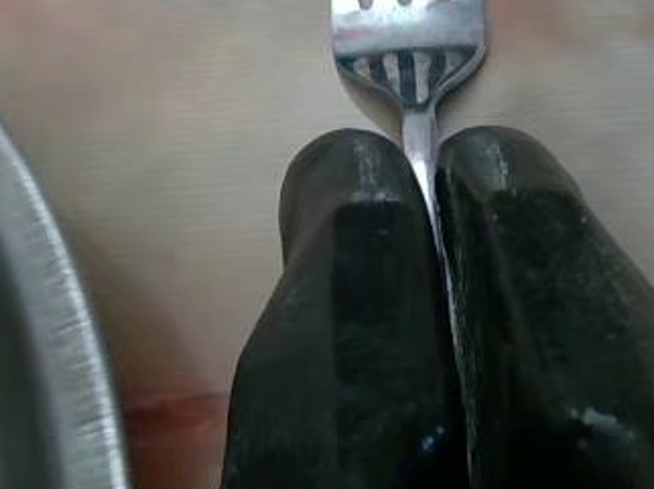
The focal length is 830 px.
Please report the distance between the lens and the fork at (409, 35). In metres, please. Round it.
0.12 m
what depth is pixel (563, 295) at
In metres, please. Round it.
0.06 m
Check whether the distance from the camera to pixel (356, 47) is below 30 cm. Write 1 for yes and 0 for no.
1
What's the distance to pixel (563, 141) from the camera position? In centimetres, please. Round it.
11 cm
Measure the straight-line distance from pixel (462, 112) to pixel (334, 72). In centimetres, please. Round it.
2 cm
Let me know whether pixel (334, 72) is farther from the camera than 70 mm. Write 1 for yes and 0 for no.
1
